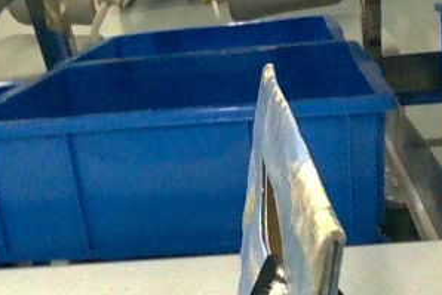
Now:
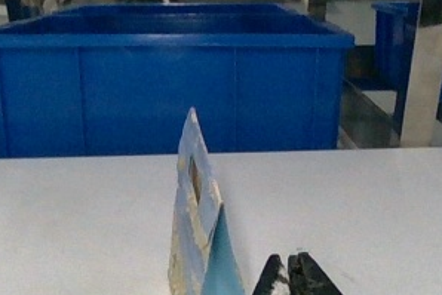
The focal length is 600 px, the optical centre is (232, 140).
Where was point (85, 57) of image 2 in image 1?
[75, 143]
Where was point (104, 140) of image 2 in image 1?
[109, 230]
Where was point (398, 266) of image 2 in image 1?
out of view
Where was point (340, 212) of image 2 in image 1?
out of view
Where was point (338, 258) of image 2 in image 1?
out of view
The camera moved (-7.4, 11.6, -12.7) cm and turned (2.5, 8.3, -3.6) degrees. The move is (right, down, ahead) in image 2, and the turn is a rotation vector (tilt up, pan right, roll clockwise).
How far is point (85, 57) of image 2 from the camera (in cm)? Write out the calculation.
Match in image 1: (75, 143)
Lens distortion: small
Without the rotation = (75, 143) rotated by (-2.5, -8.3, 3.6) degrees = (-23, 157)
Disparity in x = -23 - 85 = -108 px
Pixels from centre = -23 - 232 = -255 px
Depth = (focal length × move right - pixels from centre × move ahead) / disparity = (600 × (-7.4) - (-255) × (-12.7)) / (-108) = (-4440 - 3238.5) / (-108) = -7678.5 / (-108) = 71.1 cm
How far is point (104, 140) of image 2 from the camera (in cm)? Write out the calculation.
Match in image 1: (109, 230)
Lens distortion: small
Without the rotation = (109, 230) rotated by (-2.5, -8.3, 3.6) degrees = (7, 250)
Disparity in y = 250 - 140 = 110 px
Pixels from centre = 250 - 140 = 110 px
Depth = (focal length × move down - pixels from centre × move ahead) / disparity = (600 × 11.6 - 110 × (-12.7)) / 110 = (6960 - (-1397)) / 110 = 8357 / 110 = 76.0 cm
